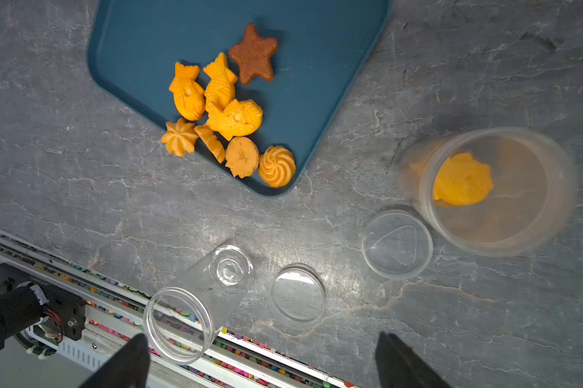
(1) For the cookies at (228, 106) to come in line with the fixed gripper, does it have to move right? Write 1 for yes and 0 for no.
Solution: 1
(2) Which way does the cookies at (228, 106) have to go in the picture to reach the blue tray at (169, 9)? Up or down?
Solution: up
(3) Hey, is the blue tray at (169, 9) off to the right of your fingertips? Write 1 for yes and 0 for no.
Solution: 0
